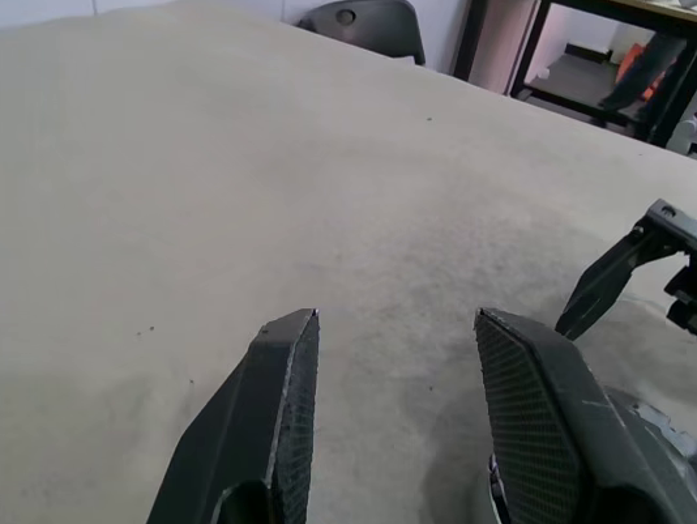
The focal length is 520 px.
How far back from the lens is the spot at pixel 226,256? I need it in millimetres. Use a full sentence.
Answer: Seen from the camera, the spot at pixel 226,256 lies at a depth of 297 mm.
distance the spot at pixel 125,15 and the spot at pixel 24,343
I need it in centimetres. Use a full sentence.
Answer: The spot at pixel 125,15 and the spot at pixel 24,343 sit about 55.8 cm from each other.
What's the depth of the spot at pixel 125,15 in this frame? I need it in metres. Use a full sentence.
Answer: Relative to the camera, the spot at pixel 125,15 sits at a depth of 0.648 m.
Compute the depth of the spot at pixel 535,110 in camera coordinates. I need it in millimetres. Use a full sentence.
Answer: The camera is separated from the spot at pixel 535,110 by 606 mm.
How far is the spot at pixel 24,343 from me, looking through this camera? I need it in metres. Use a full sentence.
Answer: The distance between the lens and the spot at pixel 24,343 is 0.229 m.
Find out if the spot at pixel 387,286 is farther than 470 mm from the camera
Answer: No
